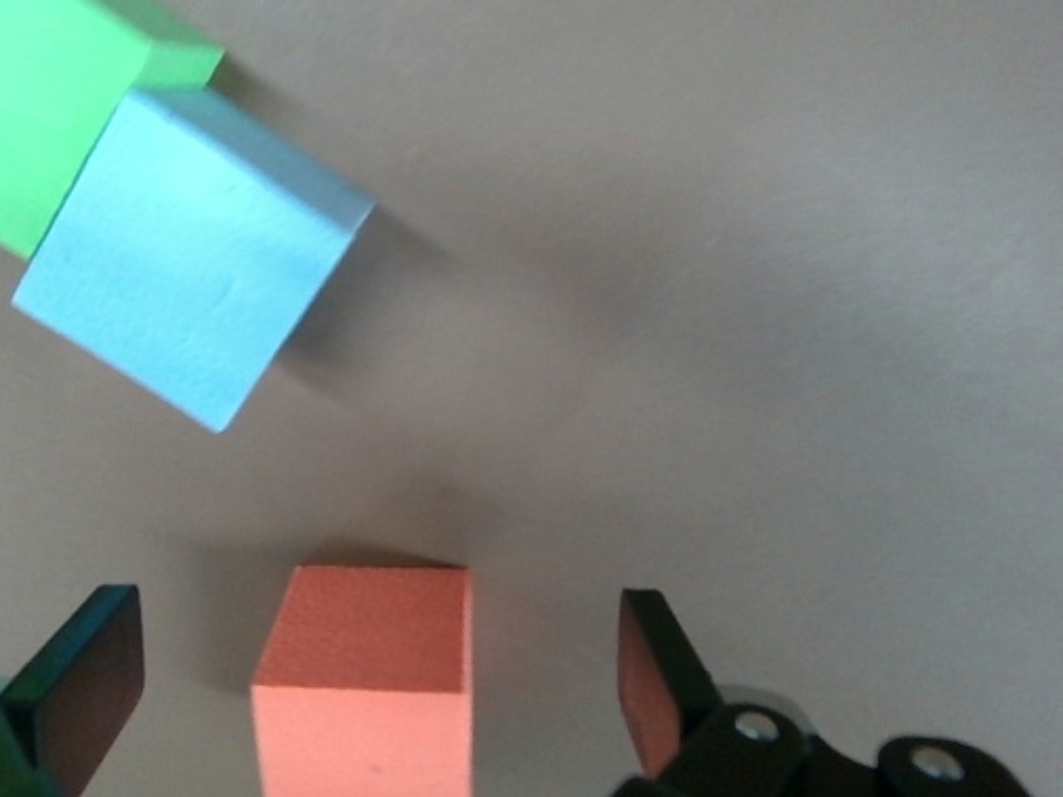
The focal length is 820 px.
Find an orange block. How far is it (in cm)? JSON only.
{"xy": [366, 688], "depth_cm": 22.4}
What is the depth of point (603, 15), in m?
0.227
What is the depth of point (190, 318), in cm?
19.2
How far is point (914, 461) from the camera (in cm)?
26.3
